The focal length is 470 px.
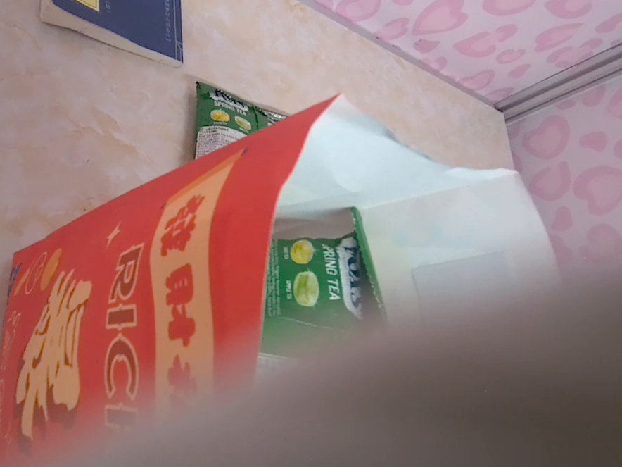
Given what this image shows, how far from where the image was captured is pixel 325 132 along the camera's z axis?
12.2 centimetres

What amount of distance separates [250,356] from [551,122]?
0.956 meters

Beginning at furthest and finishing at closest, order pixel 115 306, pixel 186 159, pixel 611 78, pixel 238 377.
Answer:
1. pixel 611 78
2. pixel 186 159
3. pixel 115 306
4. pixel 238 377

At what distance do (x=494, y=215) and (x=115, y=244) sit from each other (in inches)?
5.99

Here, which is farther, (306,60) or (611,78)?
(611,78)

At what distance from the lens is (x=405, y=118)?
0.697 meters

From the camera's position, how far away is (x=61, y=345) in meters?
0.158

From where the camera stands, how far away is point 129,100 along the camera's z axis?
0.385m

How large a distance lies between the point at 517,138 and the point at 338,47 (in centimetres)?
47.9

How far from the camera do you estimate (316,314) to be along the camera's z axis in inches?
8.44

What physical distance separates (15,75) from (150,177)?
126 mm

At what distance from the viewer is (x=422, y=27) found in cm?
73.2

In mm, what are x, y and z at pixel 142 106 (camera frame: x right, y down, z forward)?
(-150, -105, 393)

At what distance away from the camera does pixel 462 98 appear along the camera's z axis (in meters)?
0.838

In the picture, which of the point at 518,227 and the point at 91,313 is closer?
the point at 91,313

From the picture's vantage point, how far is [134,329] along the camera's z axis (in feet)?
0.389

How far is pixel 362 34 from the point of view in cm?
68.9

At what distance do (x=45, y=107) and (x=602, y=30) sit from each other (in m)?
0.805

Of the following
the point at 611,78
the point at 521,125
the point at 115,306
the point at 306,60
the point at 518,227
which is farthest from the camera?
the point at 521,125

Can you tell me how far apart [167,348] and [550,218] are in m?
0.909

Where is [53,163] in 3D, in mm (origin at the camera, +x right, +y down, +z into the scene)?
(-195, -50, 326)

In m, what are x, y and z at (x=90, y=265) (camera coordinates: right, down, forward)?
(-0.079, 0.011, 0.155)

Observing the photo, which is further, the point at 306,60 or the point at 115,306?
the point at 306,60
